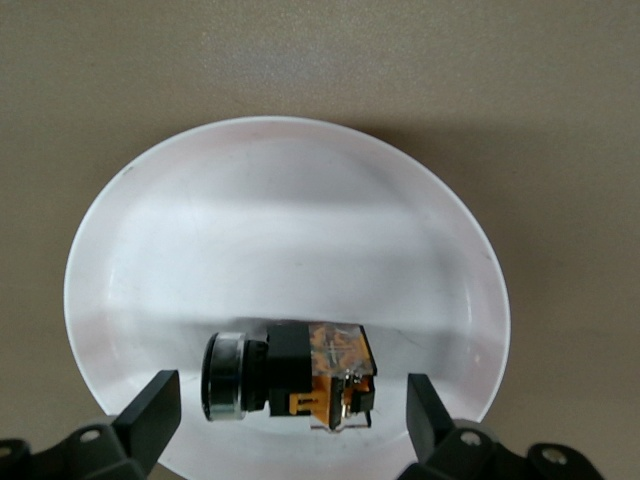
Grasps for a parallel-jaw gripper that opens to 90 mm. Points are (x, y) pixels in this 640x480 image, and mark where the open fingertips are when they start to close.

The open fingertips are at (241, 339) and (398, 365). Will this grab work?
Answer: No

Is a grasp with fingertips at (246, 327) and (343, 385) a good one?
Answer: No

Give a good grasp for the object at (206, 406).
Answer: [[201, 338], [392, 353]]

